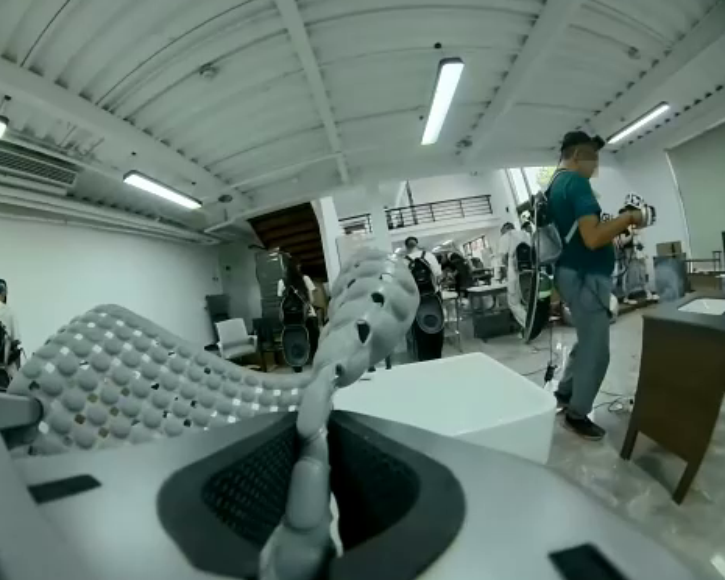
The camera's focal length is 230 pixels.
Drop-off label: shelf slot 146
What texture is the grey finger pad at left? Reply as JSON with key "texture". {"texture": "bumpy"}
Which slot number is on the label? Slot 146
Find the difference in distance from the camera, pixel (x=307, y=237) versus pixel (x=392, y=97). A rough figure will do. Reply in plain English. Behind pixel (x=392, y=97), at a greater camera distance, sits pixel (x=307, y=237), by 251 cm.
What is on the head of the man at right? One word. Cap
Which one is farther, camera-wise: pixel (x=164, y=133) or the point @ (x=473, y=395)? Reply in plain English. Between pixel (x=164, y=133) and the point @ (x=473, y=395), the greater distance from the camera belongs to pixel (x=164, y=133).
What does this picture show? A wide view of a bright indoor workspace with several people wearing backpacks, seen past grey gripper fingers and a white block-like surface.
